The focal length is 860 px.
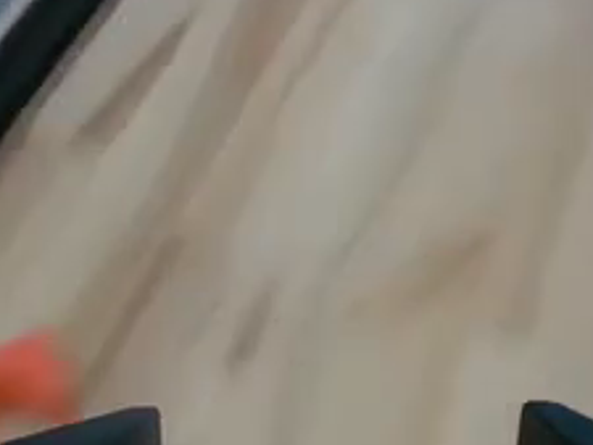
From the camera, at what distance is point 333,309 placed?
0.359 m

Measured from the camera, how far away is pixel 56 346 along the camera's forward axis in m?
0.345

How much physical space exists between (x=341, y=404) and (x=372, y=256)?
0.237 ft

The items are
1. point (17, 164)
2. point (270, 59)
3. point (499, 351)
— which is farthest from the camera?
point (270, 59)

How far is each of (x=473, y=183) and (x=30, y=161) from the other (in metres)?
0.208

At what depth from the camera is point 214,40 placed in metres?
0.457

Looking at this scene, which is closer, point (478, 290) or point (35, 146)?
point (478, 290)

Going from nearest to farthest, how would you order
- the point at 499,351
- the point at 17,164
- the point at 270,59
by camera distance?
the point at 499,351, the point at 17,164, the point at 270,59

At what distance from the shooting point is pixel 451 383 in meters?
0.339

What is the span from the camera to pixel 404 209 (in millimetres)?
391

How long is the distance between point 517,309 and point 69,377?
0.614 feet

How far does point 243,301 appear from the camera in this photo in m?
0.359

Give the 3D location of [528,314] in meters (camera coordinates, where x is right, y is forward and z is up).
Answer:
(0.096, 0.359, -0.039)

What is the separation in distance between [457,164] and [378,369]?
0.383 feet

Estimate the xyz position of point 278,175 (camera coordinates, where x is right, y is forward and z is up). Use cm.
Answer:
(-0.9, 40.2, 2.1)

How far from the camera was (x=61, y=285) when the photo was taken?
36.3 centimetres

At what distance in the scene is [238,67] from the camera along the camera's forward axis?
1.460 feet

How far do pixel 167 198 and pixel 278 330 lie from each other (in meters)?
0.086

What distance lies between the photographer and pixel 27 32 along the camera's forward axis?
17.35 inches

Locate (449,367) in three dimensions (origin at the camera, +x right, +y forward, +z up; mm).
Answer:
(61, 343, -59)

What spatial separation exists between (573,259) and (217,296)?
0.155 metres

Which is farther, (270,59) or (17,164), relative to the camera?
(270,59)
